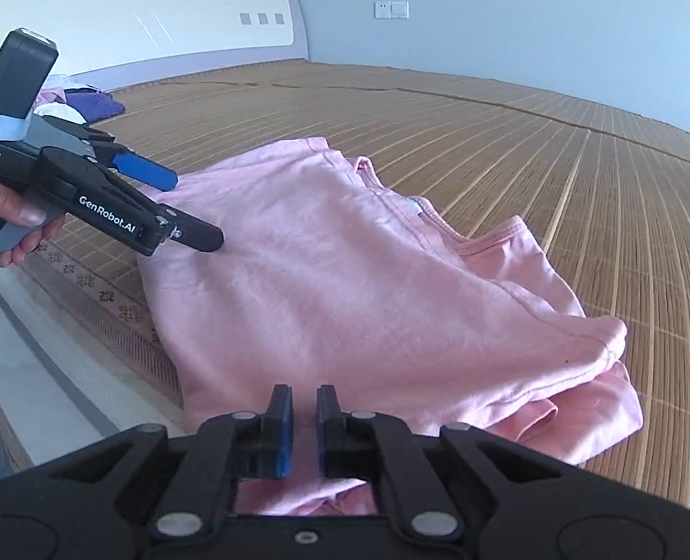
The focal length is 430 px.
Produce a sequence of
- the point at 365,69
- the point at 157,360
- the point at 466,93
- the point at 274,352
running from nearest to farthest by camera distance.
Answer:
the point at 274,352, the point at 157,360, the point at 466,93, the point at 365,69

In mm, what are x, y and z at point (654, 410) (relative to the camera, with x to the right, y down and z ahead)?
(148, 59, 160)

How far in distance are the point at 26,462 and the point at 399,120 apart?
2.020 ft

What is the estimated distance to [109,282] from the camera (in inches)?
9.87

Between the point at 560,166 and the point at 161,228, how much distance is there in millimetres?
449

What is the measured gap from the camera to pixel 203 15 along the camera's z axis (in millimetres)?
1491

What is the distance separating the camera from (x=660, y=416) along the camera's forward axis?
0.514 ft

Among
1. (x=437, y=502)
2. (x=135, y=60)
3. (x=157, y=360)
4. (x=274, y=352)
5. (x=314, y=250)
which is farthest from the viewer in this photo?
(x=135, y=60)

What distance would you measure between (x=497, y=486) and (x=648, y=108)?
1.873 metres

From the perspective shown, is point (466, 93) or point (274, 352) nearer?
point (274, 352)

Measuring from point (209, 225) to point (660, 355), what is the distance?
271 millimetres

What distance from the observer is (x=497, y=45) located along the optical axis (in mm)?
1559

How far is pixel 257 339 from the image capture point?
0.177m

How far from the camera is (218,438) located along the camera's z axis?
0.082 metres

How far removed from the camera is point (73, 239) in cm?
30.5

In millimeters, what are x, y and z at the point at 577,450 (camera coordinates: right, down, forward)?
(89, 63, 137)

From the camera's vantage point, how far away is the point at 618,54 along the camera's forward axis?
4.225 feet

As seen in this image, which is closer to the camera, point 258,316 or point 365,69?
point 258,316

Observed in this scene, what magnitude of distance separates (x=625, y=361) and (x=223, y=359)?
0.650 ft

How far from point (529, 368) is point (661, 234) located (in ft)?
0.935

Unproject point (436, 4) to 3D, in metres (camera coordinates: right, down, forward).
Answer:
(0.431, -1.214, 1.607)

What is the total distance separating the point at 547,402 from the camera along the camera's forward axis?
141 mm

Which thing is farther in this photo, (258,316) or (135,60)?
(135,60)
